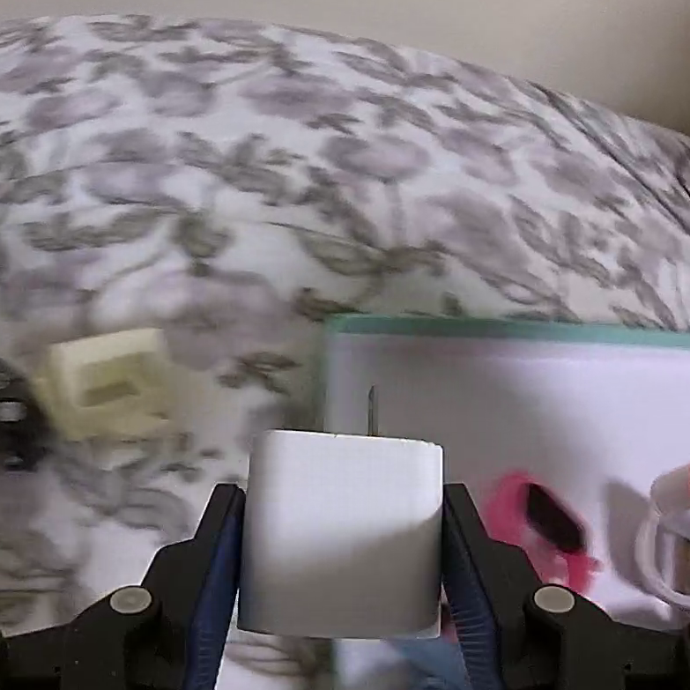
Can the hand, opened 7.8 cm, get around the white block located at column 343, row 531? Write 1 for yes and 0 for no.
1
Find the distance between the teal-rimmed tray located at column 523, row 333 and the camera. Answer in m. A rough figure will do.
around 0.25 m
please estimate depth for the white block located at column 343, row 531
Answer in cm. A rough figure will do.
around 10 cm
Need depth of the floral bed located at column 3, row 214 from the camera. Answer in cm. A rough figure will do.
around 26 cm
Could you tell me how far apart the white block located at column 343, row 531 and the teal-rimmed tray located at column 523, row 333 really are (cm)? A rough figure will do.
around 18 cm
